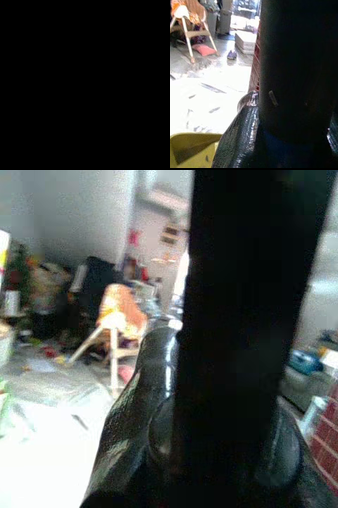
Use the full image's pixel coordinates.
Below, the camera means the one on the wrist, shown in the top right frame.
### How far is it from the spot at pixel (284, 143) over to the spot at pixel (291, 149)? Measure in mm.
3 mm

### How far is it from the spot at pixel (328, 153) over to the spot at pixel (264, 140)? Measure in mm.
22 mm

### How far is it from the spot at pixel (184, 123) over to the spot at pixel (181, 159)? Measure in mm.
622 mm

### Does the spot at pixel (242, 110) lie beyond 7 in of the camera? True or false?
false

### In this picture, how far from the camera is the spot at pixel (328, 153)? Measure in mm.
57 mm

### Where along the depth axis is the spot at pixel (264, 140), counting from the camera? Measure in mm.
62 mm

